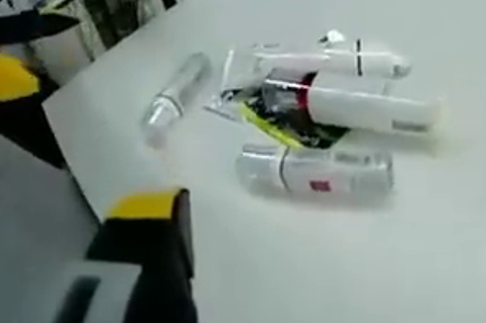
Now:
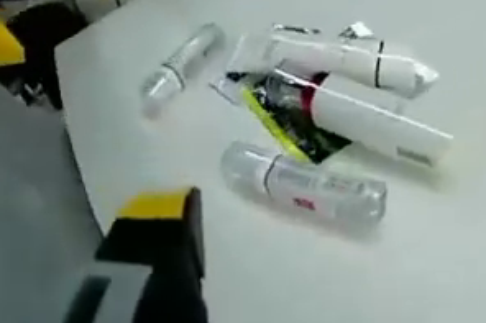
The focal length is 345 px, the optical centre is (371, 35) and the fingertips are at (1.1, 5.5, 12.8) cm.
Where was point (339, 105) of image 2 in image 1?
[332, 98]
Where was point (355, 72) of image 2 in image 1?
[340, 68]
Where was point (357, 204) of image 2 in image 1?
[368, 176]
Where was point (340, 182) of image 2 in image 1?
[349, 159]
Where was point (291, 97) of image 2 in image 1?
[287, 101]
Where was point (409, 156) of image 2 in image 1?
[404, 128]
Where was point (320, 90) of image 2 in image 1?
[313, 89]
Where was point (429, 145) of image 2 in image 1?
[422, 112]
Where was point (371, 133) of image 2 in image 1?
[367, 114]
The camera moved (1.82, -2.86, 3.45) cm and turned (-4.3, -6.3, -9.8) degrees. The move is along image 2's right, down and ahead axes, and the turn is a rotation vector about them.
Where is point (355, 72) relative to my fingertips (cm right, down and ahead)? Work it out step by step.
Match in image 1: (340, 68)
Lens distortion: small
Without the rotation = (340, 68) rotated by (4.3, 6.3, 9.8) degrees = (375, 40)
Parallax in y = 40 − 72 = -32 px
Pixels from centre = 40 − 35 = 5 px
Depth = (focal length × move down − pixels from centre × move ahead) ÷ parallax = (345 × (-2.86) − 5 × 3.45) ÷ (-32) = (-986.7 − 17.25) ÷ (-32) = -1003.95 ÷ (-32) = 31.4 cm
Right of the camera = (x − centre x) × depth ÷ focal length = (355 − 371) × 31.4 ÷ 345 = -1.5 cm
Down from the camera = (y − centre y) × depth ÷ focal length = (72 − 35) × 31.4 ÷ 345 = 3.4 cm
Offset = (right, down, depth) − fingertips = (-1.5, 3.4, 31.4) − (1.1, 5.5, 12.8) = (-2.6, -2.1, 18.6) cm
If I closed now, would that point be between the fingertips? no
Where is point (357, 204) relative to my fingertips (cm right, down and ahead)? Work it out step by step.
Match in image 1: (368, 176)
Lens distortion: too large to triangulate
Depth by eye ≈ 20.7 cm
Right of the camera ≈ -1.0 cm
Down from the camera ≈ 11.1 cm
Offset = (right, down, depth) − fingertips = (-1.0, 11.1, 20.7) − (1.1, 5.5, 12.8) = (-2.1, 5.6, 7.9) cm
If I closed now, would that point be between the fingertips? no
